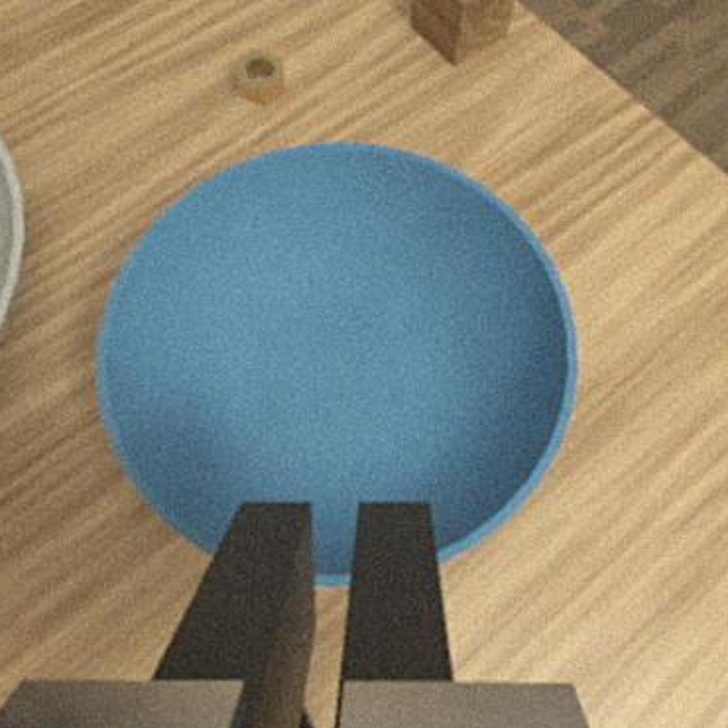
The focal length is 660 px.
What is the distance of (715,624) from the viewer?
210 millimetres

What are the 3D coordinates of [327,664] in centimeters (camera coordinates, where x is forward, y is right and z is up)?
(20.6, -1.1, -9.3)

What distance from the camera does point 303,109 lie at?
0.936ft

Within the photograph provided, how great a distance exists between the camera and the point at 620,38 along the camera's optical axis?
60.76 inches

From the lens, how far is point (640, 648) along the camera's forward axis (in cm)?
20.8

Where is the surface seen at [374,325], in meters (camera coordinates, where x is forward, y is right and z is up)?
(0.244, 0.004, 0.014)

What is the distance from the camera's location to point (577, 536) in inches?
8.67

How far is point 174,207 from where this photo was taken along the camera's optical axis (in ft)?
0.717

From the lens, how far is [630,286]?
25.4 centimetres

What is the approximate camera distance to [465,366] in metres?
0.234

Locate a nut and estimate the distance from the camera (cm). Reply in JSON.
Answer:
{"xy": [260, 69], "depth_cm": 28.8}

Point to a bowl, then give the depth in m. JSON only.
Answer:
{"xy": [337, 349], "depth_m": 0.240}
